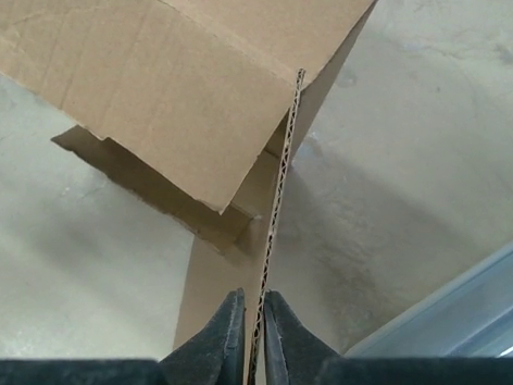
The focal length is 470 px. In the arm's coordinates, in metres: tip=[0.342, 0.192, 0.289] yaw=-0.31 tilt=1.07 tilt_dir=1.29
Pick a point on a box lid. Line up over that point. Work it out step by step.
Box lid: at (158, 32)
Where the gripper would land: (274, 312)
Gap right in the picture ≈ -0.035 m
Gap up in the picture ≈ 0.094 m
Picture right, in the arm's axes = (cos(yaw), sin(yaw)) = (cos(-0.31), sin(-0.31)) = (0.952, -0.305)
Picture up, in the arm's axes = (-sin(yaw), cos(yaw)) = (0.305, 0.952)
Move = gap right * picture right + gap up * picture up = -0.035 * (0.952, -0.305) + 0.094 * (0.305, 0.952) = (-0.005, 0.100) m
Target = tip + move = (0.342, 0.192) + (-0.005, 0.100) = (0.337, 0.292) m
Distance to move = sqrt((-0.005)^2 + 0.100^2) = 0.100 m
Lined up already (within 0.02 m)? 0.100 >= 0.02, so no
